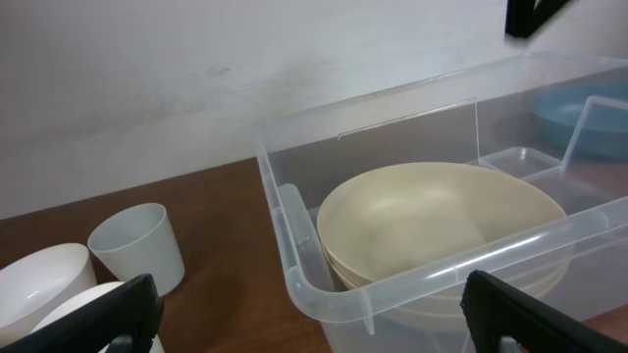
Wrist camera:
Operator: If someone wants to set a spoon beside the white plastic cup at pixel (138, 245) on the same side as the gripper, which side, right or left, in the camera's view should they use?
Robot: Right.
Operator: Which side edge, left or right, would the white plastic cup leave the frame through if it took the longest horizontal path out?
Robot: Right.
